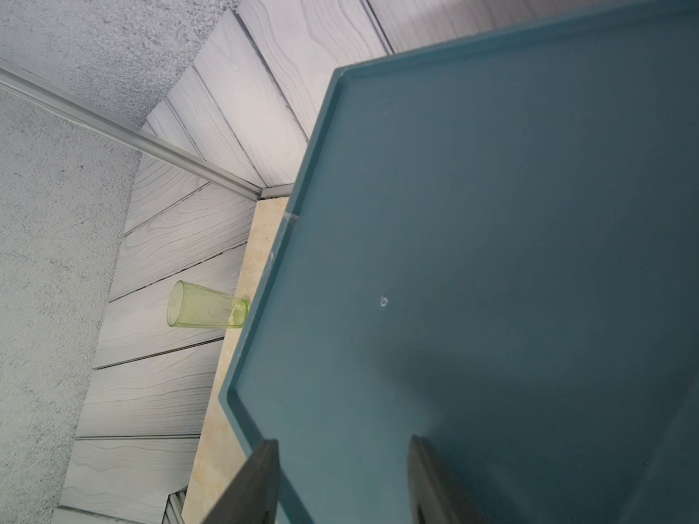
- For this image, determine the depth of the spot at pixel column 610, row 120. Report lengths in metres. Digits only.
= 0.088
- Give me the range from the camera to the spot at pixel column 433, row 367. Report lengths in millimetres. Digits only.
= 104
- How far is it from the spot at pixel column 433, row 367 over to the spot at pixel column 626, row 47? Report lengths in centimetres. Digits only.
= 10.9
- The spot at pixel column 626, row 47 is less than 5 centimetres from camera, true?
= no
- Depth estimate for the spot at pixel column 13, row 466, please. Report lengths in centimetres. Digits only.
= 54.9
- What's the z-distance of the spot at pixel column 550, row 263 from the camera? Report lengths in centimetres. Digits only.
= 8.8
